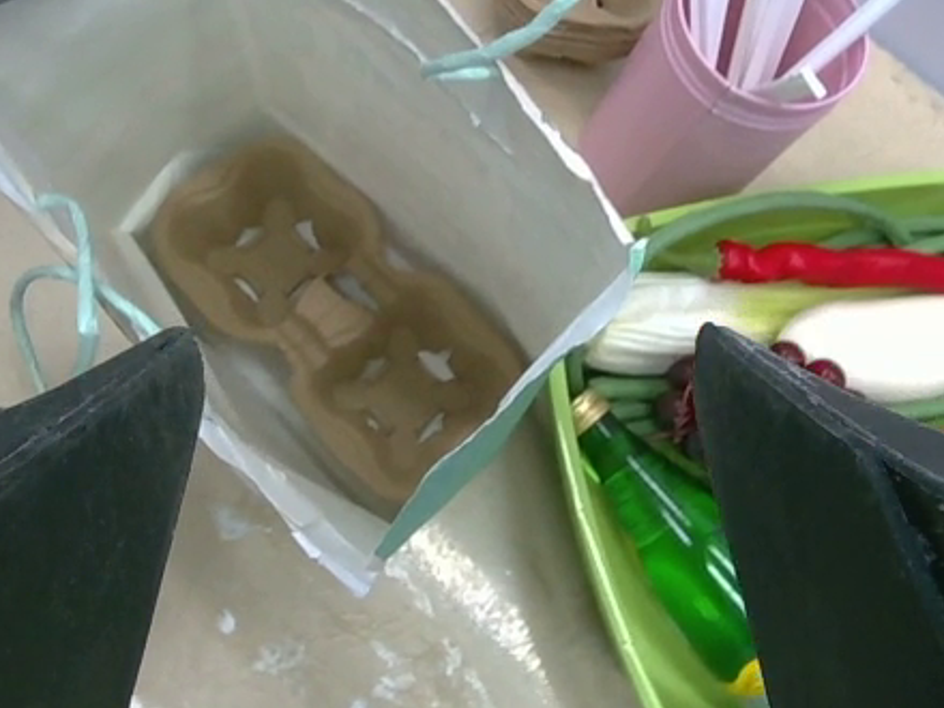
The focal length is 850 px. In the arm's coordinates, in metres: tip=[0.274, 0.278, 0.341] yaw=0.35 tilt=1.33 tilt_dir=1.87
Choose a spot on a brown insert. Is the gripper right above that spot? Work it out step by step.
Brown insert: pixel (262, 243)
Where the gripper would land: (349, 547)
Error right in the picture ≈ -0.058 m
Error up in the picture ≈ 0.156 m
Picture right, in the arm's axes = (cos(yaw), sin(yaw)) = (cos(0.35), sin(0.35)) = (0.939, 0.343)
Picture up, in the arm's axes = (-sin(yaw), cos(yaw)) = (-0.343, 0.939)
Move = error right * picture right + error up * picture up = -0.058 * (0.939, 0.343) + 0.156 * (-0.343, 0.939) = (-0.108, 0.127) m
Target = tip + move = (0.274, 0.278) + (-0.108, 0.127) = (0.166, 0.405) m
Length of the move = sqrt((-0.108)^2 + 0.127^2) = 0.167 m
Lined up (within 0.02 m)? 0.167 >= 0.02, so no
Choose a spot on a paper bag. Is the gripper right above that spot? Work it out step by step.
Paper bag: pixel (254, 18)
Where the gripper would land: (349, 547)
Error right in the picture ≈ -0.059 m
Error up in the picture ≈ 0.193 m
Picture right, in the arm's axes = (cos(yaw), sin(yaw)) = (cos(0.35), sin(0.35)) = (0.939, 0.343)
Picture up, in the arm's axes = (-sin(yaw), cos(yaw)) = (-0.343, 0.939)
Move = error right * picture right + error up * picture up = -0.059 * (0.939, 0.343) + 0.193 * (-0.343, 0.939) = (-0.122, 0.161) m
Target = tip + move = (0.274, 0.278) + (-0.122, 0.161) = (0.152, 0.439) m
Length of the move = sqrt((-0.122)^2 + 0.161^2) = 0.202 m
Lined up (within 0.02 m)? 0.202 >= 0.02, so no
